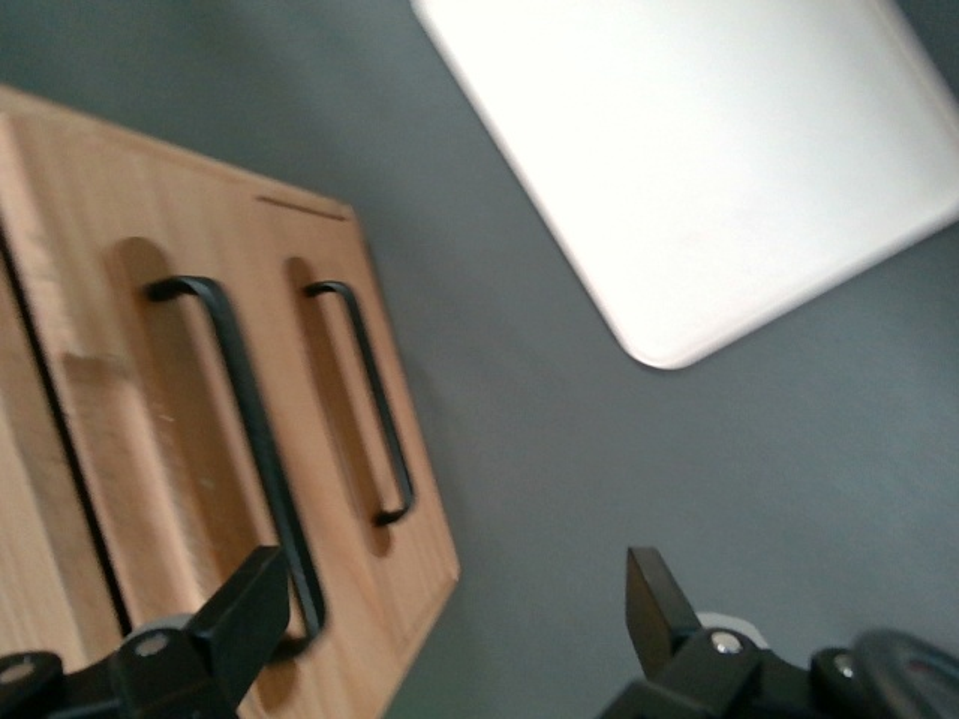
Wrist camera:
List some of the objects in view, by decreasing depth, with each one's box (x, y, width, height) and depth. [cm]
white rectangular board: [414, 0, 545, 368], 43.1 cm
wooden cabinet: [0, 90, 459, 628], 22.0 cm
wooden cabinet: [0, 273, 121, 394], 18.1 cm

